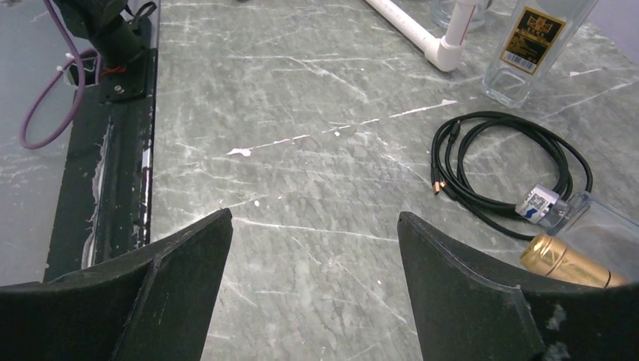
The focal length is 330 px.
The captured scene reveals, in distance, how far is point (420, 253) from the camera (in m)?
0.114

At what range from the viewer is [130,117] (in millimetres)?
487

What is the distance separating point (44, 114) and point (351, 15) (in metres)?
0.522

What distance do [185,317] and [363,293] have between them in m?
0.267

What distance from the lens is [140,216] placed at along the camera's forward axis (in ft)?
1.334

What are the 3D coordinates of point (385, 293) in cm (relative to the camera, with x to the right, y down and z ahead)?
(6.3, 12.1, 34.3)

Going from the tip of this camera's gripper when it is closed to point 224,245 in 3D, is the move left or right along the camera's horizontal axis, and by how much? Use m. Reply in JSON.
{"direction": "left", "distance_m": 0.038}

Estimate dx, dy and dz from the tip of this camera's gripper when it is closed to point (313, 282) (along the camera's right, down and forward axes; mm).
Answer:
(-7, 93, 204)

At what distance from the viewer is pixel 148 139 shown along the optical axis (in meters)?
0.466

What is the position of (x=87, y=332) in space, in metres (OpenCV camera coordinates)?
(-0.046, 0.029, 0.062)

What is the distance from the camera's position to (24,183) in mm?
442

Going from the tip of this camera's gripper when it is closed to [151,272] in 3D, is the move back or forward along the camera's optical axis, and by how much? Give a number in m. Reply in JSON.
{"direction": "back", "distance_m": 0.066}

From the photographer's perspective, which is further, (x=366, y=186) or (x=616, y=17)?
(x=616, y=17)

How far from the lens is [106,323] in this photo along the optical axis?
67 millimetres

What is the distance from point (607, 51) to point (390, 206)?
42.5 cm

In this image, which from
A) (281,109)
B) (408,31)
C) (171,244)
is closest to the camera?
(171,244)

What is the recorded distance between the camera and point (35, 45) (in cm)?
59.2

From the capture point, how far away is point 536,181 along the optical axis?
39.2 cm

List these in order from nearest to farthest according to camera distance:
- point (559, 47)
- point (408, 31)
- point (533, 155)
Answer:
point (559, 47) → point (533, 155) → point (408, 31)

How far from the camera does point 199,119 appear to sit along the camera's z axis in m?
0.479

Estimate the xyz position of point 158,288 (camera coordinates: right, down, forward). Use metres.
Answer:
(-0.045, 0.029, 0.087)

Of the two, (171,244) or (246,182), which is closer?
(171,244)

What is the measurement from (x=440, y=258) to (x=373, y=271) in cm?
27.4

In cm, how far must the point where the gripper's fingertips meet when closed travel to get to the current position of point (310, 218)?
24.3

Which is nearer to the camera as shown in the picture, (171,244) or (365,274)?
(171,244)

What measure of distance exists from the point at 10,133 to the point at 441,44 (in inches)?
25.55

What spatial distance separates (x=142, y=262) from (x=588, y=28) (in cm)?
68.7
